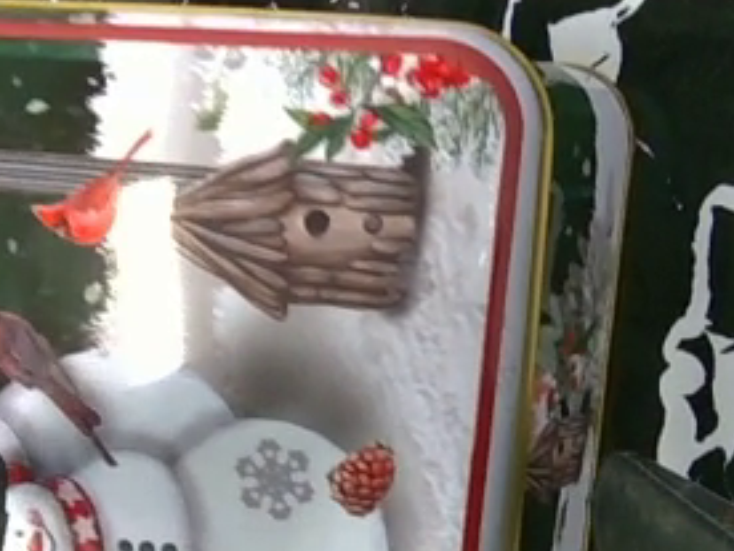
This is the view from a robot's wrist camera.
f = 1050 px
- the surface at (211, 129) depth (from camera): 13.5 cm
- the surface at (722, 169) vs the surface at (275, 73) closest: the surface at (275, 73)
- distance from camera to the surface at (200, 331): 13.4 cm
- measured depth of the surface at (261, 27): 13.7 cm
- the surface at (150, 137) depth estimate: 13.7 cm
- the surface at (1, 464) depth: 14.7 cm
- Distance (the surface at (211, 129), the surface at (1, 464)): 5.8 cm
